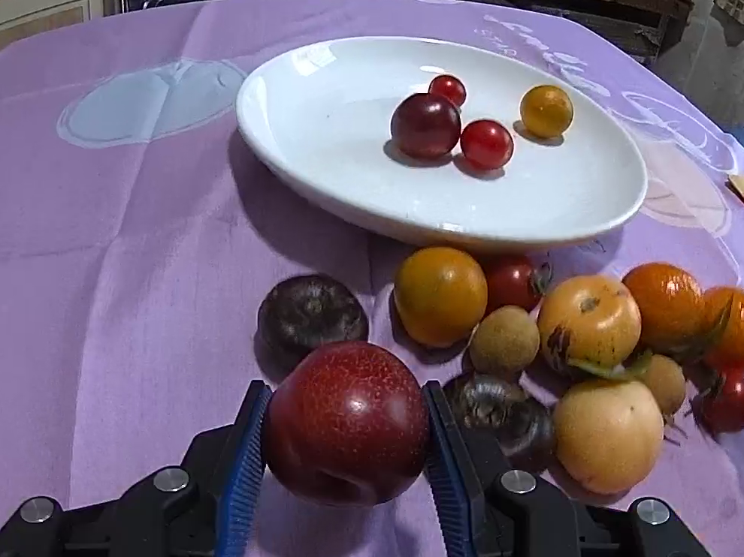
Give your best guess for how wide the red plum is. [mm]
37 mm.
Report the depth value at the red plum. [mm]
93 mm.
